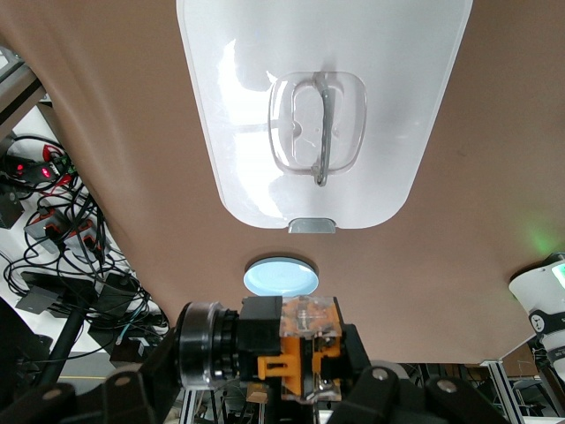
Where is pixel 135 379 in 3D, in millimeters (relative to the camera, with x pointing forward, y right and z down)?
(110, -48, 54)

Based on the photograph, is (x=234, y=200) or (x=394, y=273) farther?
(x=394, y=273)

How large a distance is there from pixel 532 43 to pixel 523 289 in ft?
1.975

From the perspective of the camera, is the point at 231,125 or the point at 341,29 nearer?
the point at 341,29

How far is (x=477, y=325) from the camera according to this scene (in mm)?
1067

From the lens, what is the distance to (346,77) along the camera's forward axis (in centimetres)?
31.3

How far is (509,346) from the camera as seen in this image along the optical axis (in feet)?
3.914

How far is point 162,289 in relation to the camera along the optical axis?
947mm

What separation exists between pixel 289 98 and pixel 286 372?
26.6cm

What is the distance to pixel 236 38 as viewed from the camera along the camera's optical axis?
288 mm

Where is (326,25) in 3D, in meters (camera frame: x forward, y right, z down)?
(0.279, 0.034, -0.155)

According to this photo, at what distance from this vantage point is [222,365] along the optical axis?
132 mm

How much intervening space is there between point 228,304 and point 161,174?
51.6 centimetres

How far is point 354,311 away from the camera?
1.013 meters

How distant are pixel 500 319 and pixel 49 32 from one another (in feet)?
4.121

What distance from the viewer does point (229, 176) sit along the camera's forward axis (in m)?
0.408

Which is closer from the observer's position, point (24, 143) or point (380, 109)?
point (380, 109)

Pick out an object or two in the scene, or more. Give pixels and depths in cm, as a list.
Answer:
- orange switch (290, 364): 12.7 cm
- box lid (322, 107): 33.7 cm
